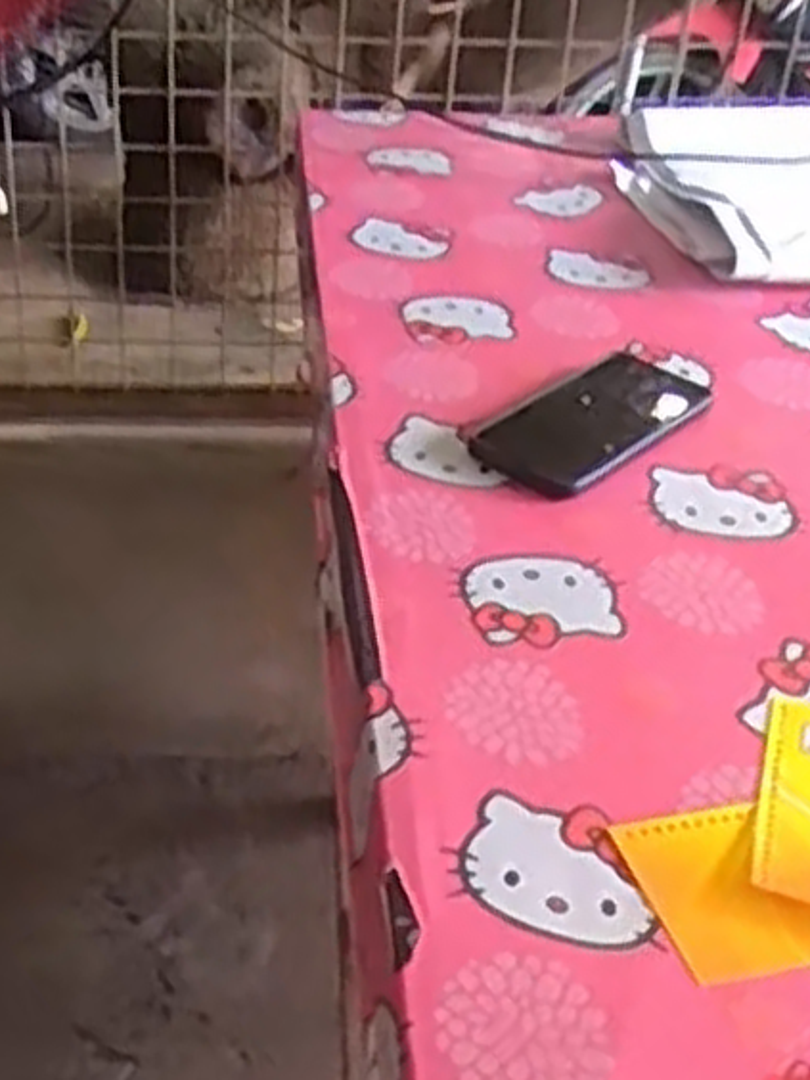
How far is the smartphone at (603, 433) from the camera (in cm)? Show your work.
Edge pixels: (464, 439), (710, 391)
Actual size across the line of sight: about 15.4 cm
Apparent size = sqrt((710 - 464)^2 + (439 - 391)^2) = 251 px
Focal length: about 1360 px
Depth = focal length * actual size / apparent size = 1360 * 15.4 / 251 = 83.4 cm
